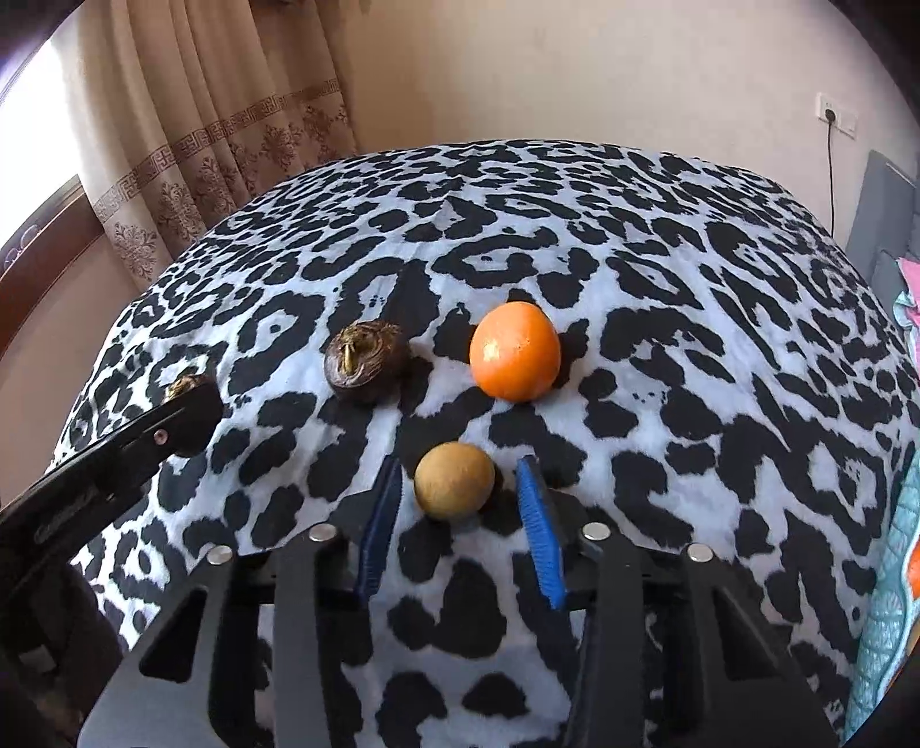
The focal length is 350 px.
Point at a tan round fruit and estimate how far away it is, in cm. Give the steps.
Location: (455, 481)
Endpoints: (444, 520), (463, 442)
Apparent size = √((463 − 444)² + (520 − 442)²) = 80 px
Physical size ≈ 2.7 cm
Distance = focal length × physical size ÷ apparent size = 350 × 2.7 ÷ 80 = 11.8 cm
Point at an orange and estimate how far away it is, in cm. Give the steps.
Location: (515, 351)
Endpoints: (515, 301), (515, 403)
Apparent size = 403 − 301 = 102 px
Physical size ≈ 4.0 cm
Distance = focal length × physical size ÷ apparent size = 350 × 4.0 ÷ 102 = 13.7 cm
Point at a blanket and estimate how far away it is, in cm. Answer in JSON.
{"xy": [633, 288], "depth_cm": 16.8}
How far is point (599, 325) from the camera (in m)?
0.159
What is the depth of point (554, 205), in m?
0.234
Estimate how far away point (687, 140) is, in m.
0.634
